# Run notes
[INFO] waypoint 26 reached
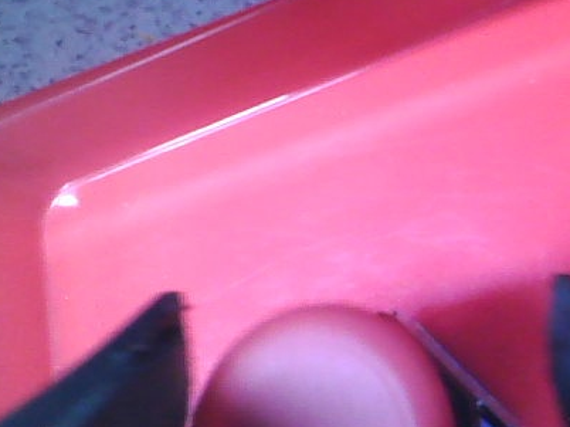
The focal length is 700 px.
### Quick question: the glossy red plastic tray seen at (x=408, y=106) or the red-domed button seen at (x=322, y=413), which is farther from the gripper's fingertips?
glossy red plastic tray

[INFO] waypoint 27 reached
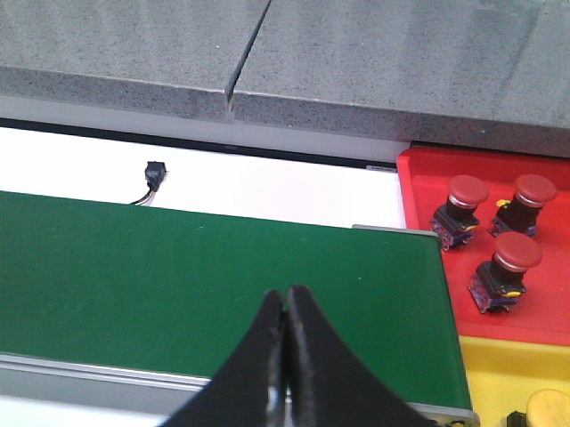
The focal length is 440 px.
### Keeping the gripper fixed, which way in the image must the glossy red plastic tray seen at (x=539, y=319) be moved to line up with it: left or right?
left

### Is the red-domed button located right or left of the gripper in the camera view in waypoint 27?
right

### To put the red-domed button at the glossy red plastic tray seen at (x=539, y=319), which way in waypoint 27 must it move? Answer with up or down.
down

